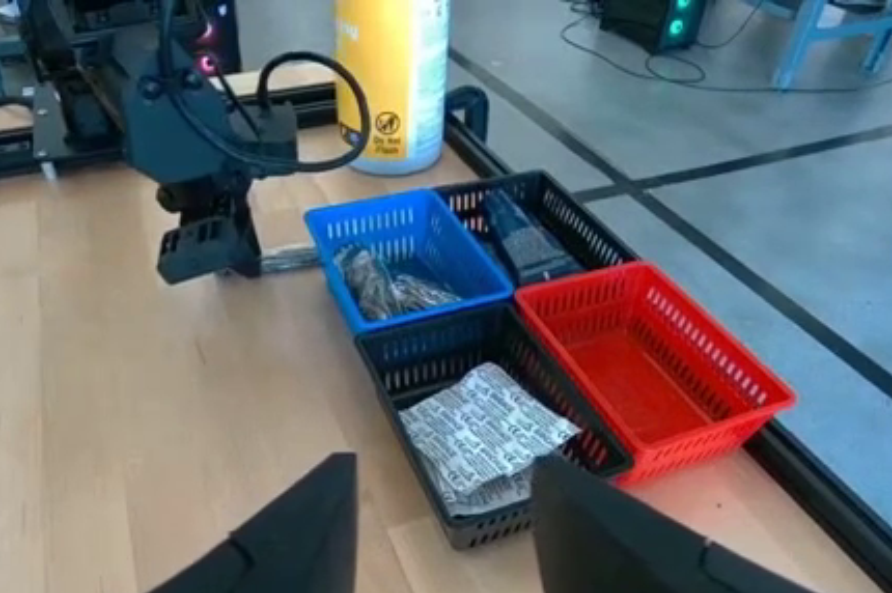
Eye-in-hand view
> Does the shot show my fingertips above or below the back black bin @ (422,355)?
Below.
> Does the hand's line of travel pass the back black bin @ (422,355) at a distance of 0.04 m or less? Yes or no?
No.
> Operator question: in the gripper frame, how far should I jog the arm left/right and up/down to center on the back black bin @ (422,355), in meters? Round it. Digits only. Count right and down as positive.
0.01, 0.10
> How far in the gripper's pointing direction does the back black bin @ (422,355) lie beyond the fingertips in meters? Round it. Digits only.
0.34
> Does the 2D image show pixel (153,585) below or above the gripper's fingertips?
Below.
